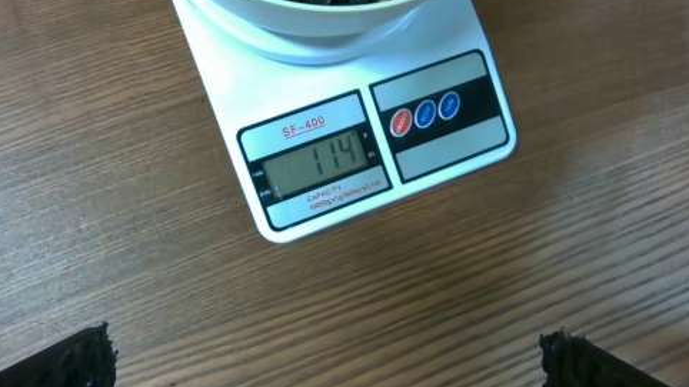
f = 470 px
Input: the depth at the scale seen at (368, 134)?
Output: 243 mm
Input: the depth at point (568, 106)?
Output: 284 mm
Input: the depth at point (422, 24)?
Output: 248 mm
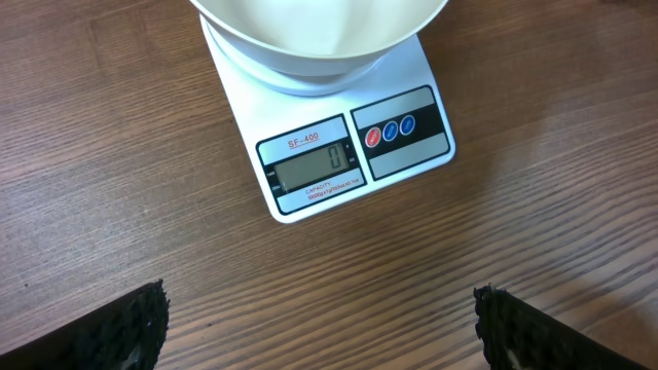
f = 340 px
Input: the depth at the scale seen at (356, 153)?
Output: 246 mm
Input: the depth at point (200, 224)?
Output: 245 mm
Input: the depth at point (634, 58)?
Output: 312 mm
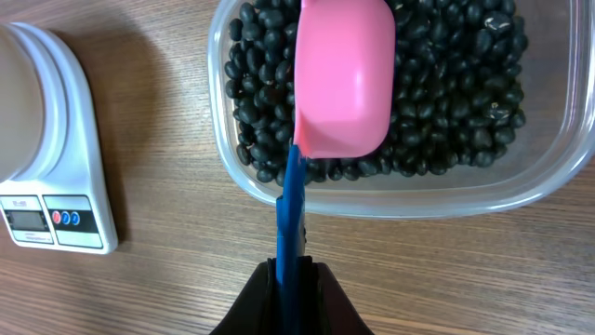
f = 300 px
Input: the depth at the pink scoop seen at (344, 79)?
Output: 112 mm
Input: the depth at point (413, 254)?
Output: 203 mm
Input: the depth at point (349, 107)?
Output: 114 mm
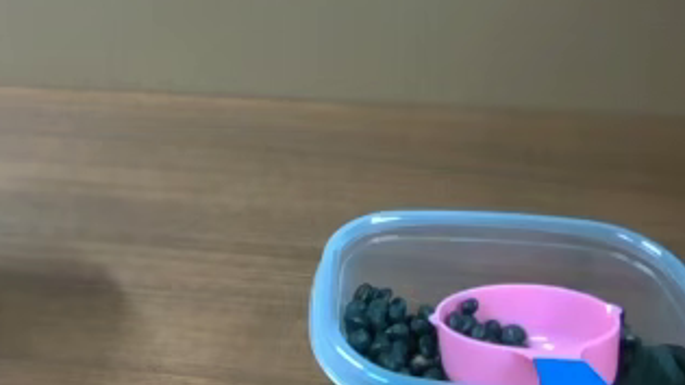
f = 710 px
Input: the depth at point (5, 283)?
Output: 396 mm
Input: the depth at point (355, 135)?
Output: 576 mm
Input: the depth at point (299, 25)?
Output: 600 mm
